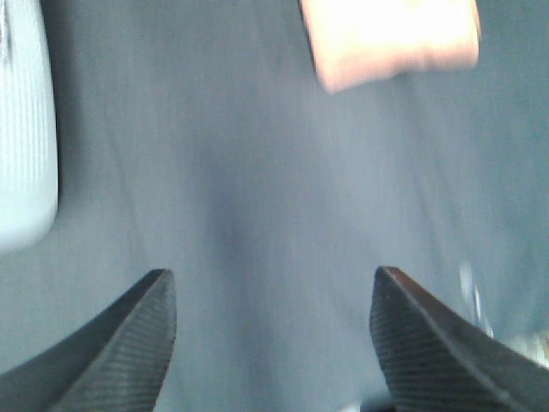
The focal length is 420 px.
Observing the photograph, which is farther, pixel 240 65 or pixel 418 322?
pixel 240 65

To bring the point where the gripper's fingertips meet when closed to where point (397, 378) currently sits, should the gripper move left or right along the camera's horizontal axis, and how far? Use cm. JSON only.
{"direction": "right", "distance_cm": 3.0}

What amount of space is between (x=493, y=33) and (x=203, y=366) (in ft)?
1.484

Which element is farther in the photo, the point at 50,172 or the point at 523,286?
the point at 523,286

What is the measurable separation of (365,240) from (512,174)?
0.570 ft

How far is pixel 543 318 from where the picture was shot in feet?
1.441

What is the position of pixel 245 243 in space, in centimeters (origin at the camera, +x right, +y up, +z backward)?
(-2.6, -5.4, -40.9)

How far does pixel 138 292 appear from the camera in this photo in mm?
99

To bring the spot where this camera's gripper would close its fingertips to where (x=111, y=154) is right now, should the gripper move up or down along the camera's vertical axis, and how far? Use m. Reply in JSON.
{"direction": "up", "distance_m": 0.062}

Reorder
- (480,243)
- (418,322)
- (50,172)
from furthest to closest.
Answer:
(480,243), (50,172), (418,322)

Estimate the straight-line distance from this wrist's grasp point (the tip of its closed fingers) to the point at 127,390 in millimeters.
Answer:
47

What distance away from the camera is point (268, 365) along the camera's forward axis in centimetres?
40.2

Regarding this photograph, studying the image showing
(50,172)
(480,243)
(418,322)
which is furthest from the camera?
(480,243)

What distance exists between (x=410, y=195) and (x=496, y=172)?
0.318ft

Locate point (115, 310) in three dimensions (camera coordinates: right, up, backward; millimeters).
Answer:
(-34, -26, -92)

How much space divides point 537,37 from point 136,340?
1.731 feet

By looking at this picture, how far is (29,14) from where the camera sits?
0.347 meters

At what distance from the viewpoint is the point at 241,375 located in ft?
1.308

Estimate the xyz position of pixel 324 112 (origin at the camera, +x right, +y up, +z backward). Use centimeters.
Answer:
(5.2, 7.6, -42.9)

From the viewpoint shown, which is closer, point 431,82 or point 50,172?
point 50,172

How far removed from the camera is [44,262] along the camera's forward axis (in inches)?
15.22

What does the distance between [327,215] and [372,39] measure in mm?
188

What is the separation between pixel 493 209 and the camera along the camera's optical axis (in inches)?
17.44

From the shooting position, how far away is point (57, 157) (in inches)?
15.57

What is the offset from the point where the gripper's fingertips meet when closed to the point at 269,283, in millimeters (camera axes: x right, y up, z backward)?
(-3, -61, -288)

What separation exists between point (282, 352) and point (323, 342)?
41mm

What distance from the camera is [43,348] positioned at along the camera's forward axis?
0.381 meters
